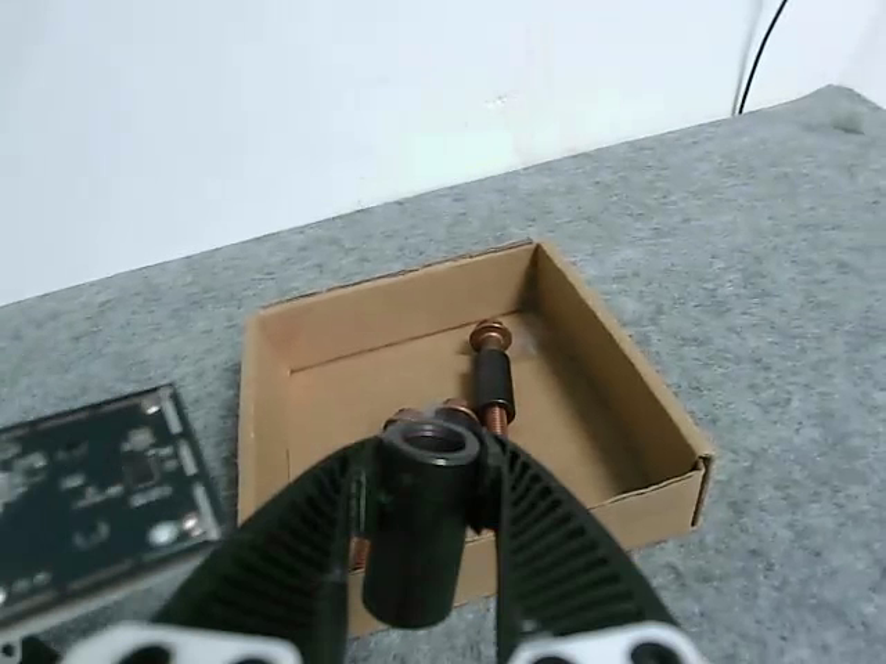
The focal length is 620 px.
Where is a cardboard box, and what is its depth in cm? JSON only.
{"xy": [337, 358], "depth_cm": 32.1}
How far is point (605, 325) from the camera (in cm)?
25.3
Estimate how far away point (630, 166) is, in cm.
45.5
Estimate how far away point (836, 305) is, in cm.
30.4
